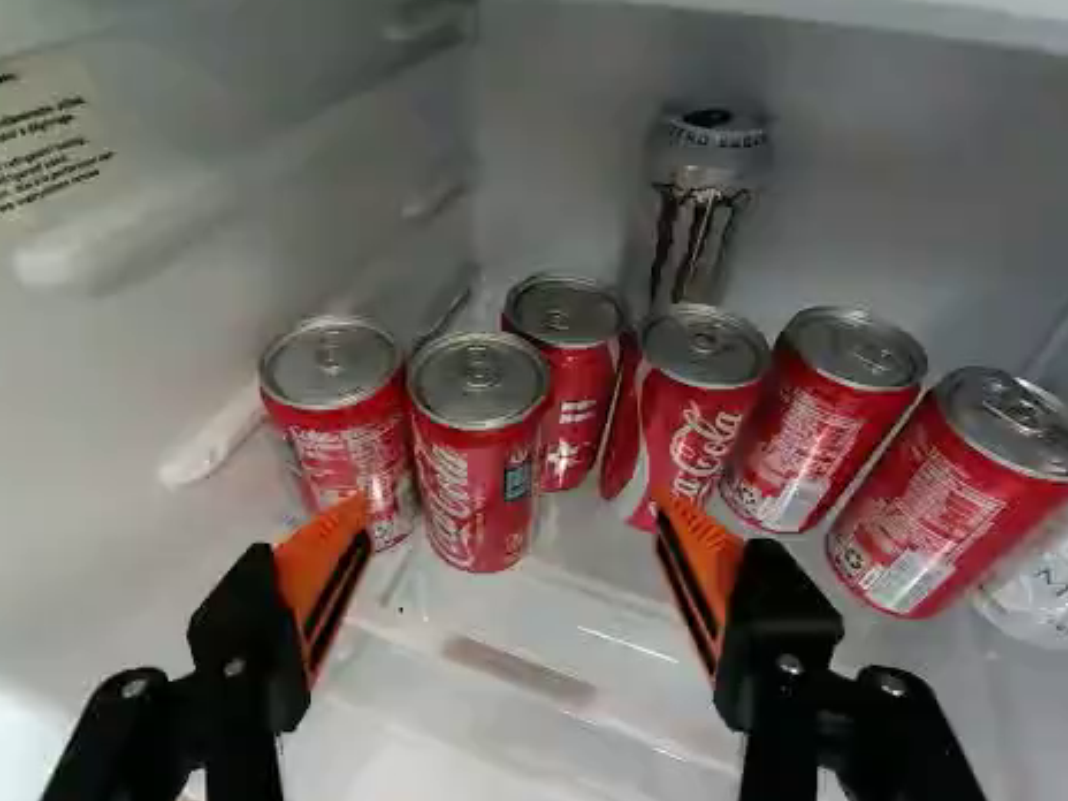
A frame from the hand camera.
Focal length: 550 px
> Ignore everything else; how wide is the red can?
4.6 centimetres.
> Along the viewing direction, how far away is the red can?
20.0 centimetres.
